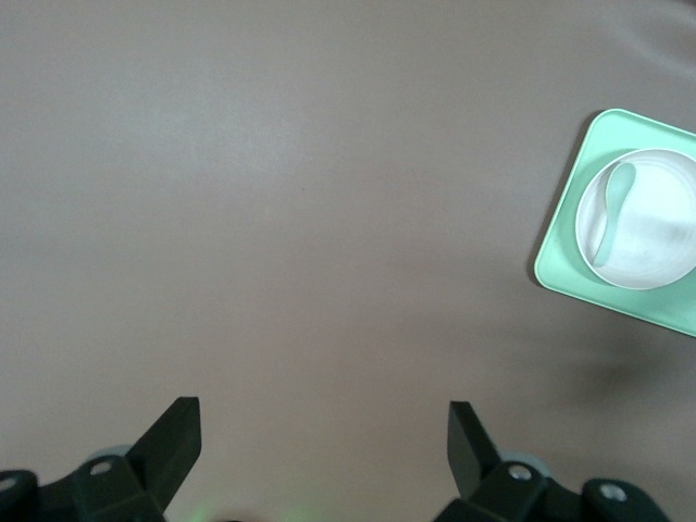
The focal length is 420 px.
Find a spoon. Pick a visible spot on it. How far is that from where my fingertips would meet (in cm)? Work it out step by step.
Where the fingertips would meet: at (324, 425), depth ≈ 16.4 cm
Spoon: at (622, 178), depth ≈ 58.9 cm
Ahead = object depth - fingertip depth = 58.9 - 16.4 = 42.5 cm
Right of the fingertips ≈ 39.3 cm
Down from the fingertips ≈ -18.5 cm
Straight-line distance = √(ahead² + right² + down²) = √(42.5² + 39.3² + (-18.5)²) = 60.8 cm
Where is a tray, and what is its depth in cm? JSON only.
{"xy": [620, 131], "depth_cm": 58.9}
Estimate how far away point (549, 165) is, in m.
0.603
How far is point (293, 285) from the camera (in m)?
0.637
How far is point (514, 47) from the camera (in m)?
0.579
